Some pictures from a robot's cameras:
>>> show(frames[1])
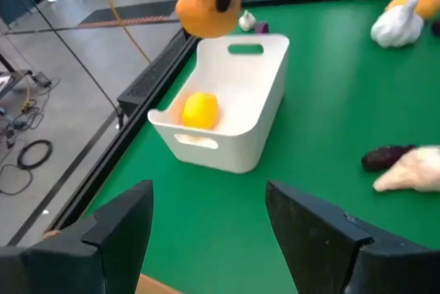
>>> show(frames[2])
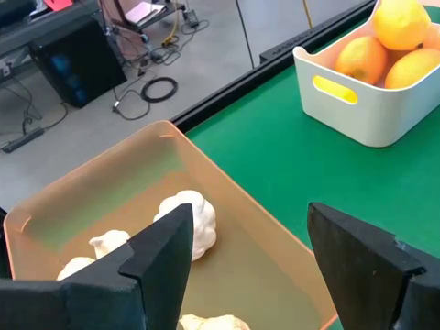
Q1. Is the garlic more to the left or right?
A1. Left

